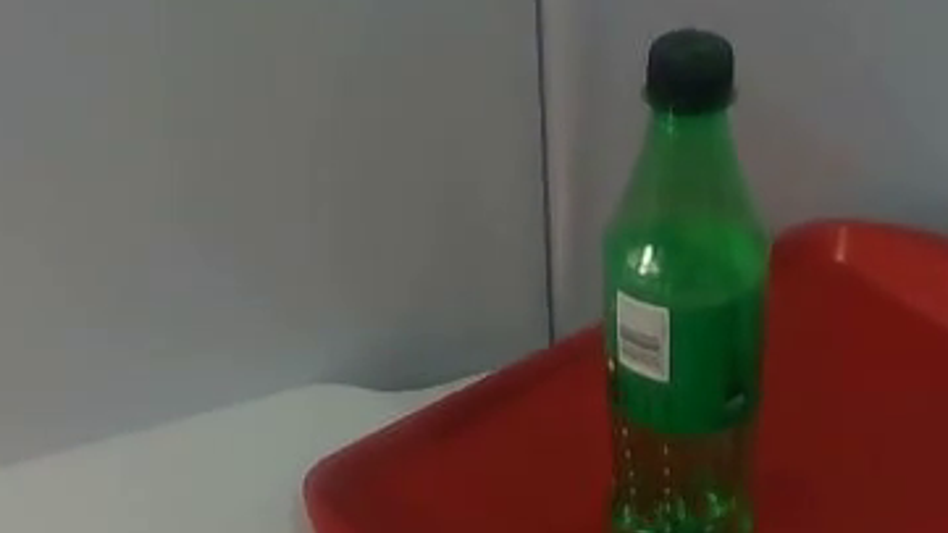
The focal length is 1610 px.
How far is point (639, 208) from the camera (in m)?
0.578
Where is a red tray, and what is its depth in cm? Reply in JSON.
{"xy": [923, 439], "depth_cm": 76.0}
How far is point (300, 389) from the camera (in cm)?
80.7
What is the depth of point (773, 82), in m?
0.806
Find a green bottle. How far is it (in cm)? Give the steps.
Location: (686, 345)
Endpoints: (605, 313), (765, 313)
Size in the image = 765 - 605 = 160 px
True size ≈ 5.9 cm
Depth = focal length · true size / size in the image = 1610 · 5.9 / 160 = 59.4 cm
